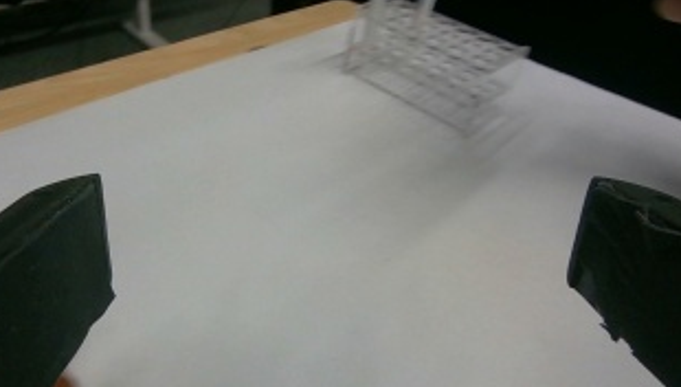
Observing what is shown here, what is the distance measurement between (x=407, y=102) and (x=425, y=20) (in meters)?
0.081

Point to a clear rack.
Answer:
(438, 62)

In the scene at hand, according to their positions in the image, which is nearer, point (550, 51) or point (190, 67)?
point (190, 67)

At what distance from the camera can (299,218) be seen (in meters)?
0.343

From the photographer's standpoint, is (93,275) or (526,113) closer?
(93,275)

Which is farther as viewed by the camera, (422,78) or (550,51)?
(550,51)

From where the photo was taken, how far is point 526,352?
293mm

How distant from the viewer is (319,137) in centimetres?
42.3

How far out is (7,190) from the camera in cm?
31.1

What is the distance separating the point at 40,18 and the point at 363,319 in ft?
6.892

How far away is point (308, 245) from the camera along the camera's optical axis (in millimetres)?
325

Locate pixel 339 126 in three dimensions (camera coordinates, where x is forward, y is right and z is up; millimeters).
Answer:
(443, -2, 62)

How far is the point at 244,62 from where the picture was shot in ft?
1.663

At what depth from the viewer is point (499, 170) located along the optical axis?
0.431 m

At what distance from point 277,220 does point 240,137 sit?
103 millimetres

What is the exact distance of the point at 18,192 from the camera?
0.311 metres

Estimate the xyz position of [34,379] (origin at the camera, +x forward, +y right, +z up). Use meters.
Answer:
(0.064, -0.043, -0.026)

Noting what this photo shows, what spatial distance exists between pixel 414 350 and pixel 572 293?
12.8cm
